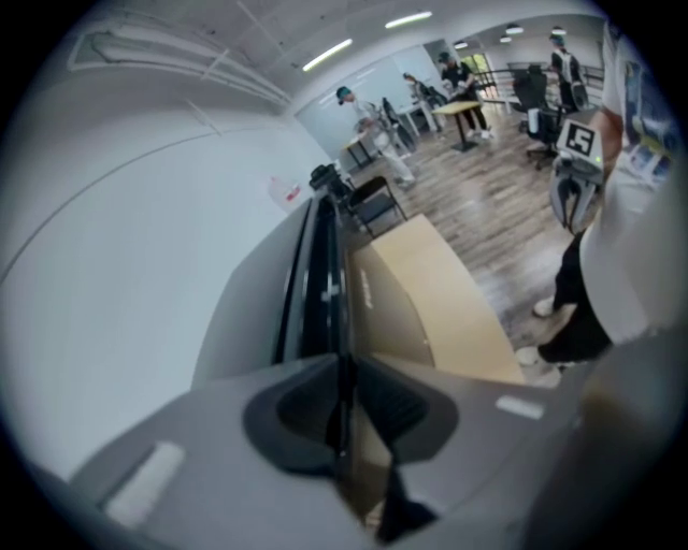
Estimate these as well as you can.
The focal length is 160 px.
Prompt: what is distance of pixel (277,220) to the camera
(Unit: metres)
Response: Approximately 1.425 m

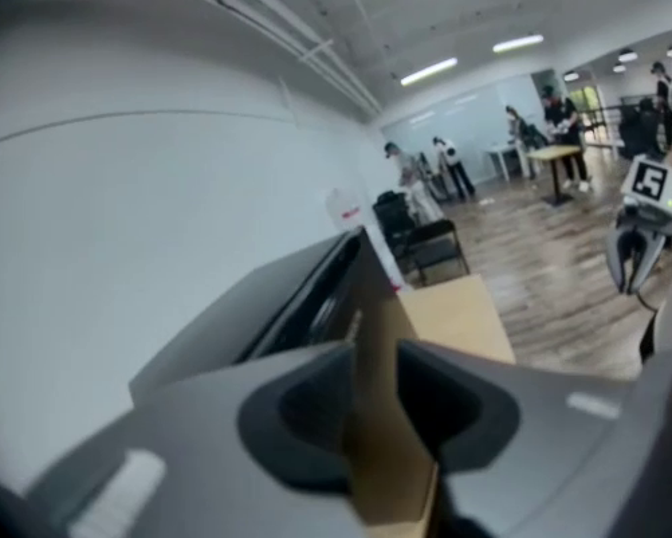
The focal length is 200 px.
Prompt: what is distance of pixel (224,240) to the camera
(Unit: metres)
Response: Approximately 0.980 m

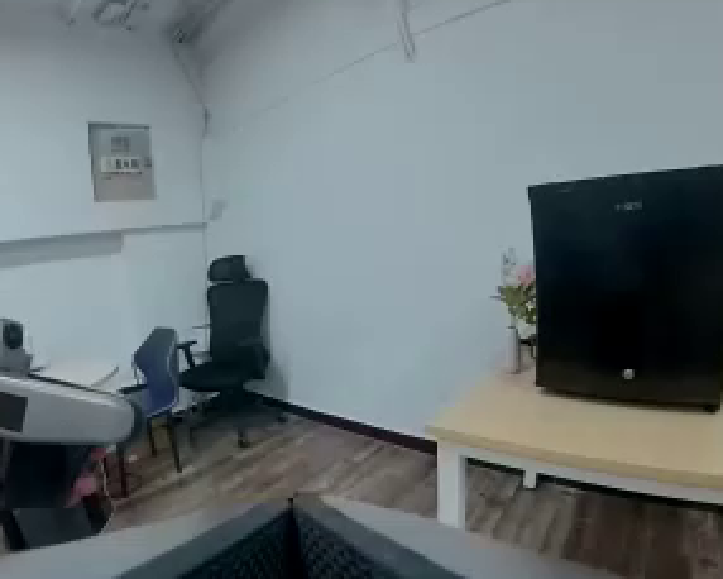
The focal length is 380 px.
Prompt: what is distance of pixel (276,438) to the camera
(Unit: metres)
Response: Approximately 2.171 m

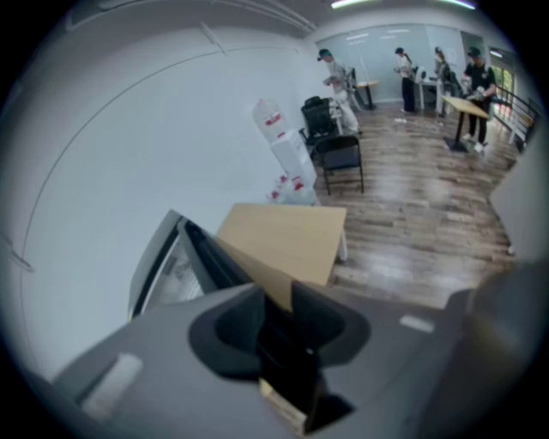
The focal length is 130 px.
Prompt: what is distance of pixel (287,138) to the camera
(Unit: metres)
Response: Approximately 1.338 m

